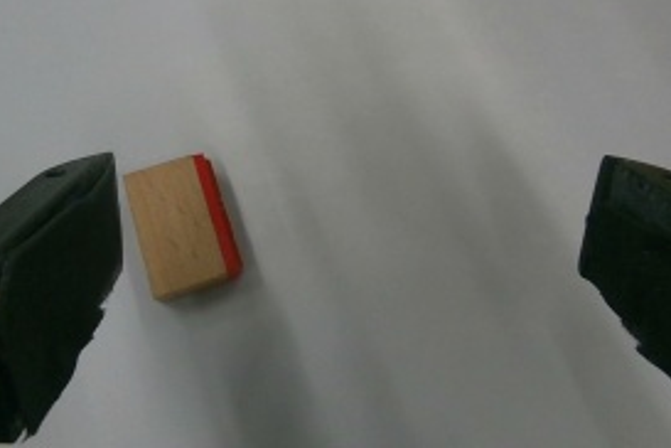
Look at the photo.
| gripper opening for the small wooden block (metres) | 0.024 |
| object length the small wooden block (metres) | 0.036 |
| viewer distance to the small wooden block (metres) | 0.143 |
